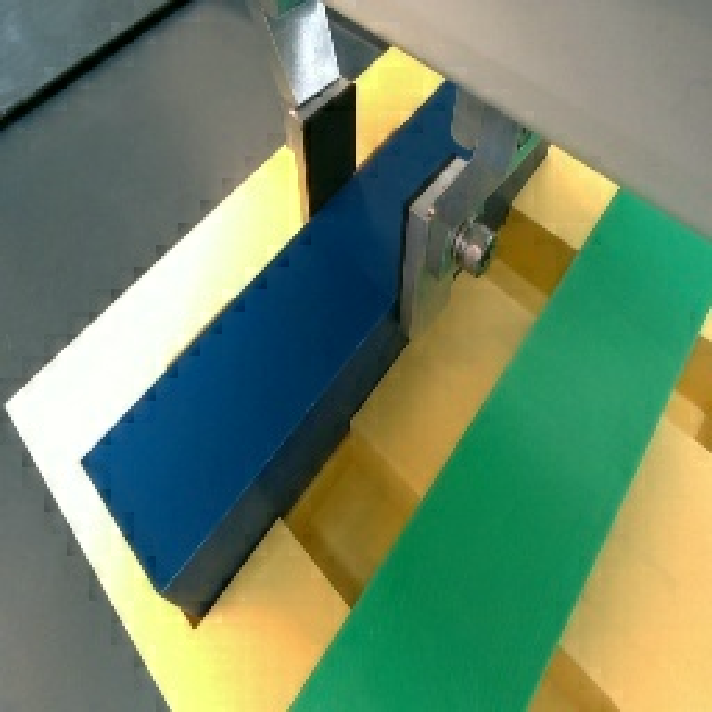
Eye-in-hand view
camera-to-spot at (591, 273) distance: 5.2 inches
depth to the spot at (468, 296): 6.5 inches
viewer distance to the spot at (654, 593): 4.7 inches
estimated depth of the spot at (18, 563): 7.3 inches
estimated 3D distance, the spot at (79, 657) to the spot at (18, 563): 1.8 inches
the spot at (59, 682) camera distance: 6.5 inches
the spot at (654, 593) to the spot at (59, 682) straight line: 8.1 inches
